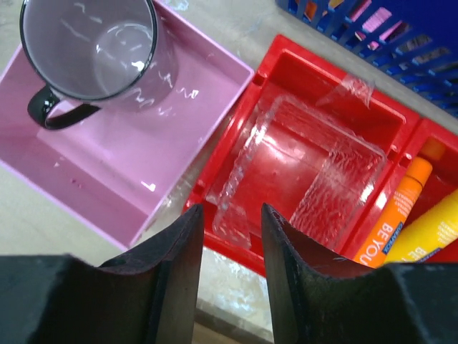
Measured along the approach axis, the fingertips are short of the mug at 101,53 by 17.1 cm.
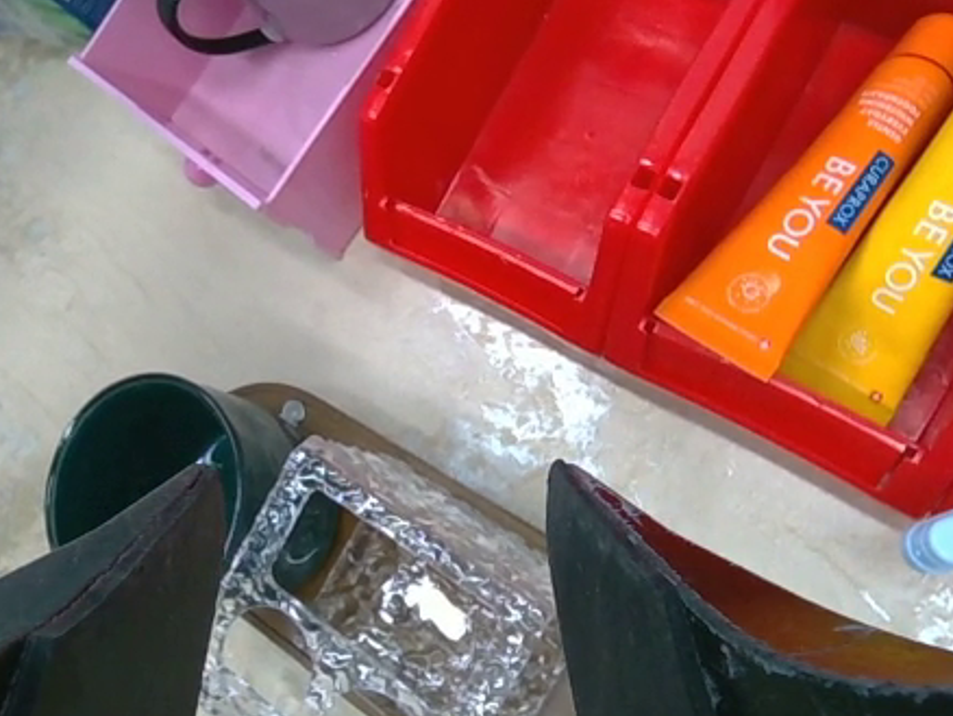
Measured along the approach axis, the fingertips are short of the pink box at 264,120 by 31.4 cm.
